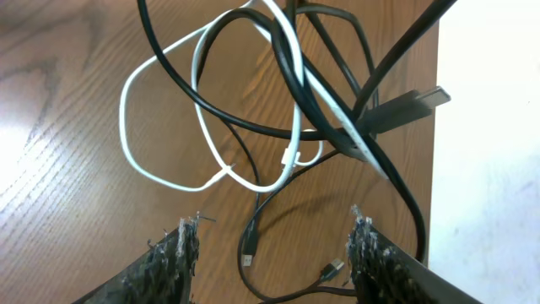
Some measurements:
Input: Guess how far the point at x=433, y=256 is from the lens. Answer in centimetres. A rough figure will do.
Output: 41 cm.
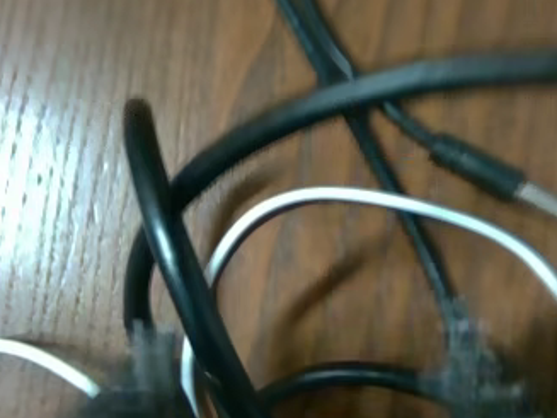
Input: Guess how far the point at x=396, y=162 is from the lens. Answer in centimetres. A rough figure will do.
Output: 14 cm.
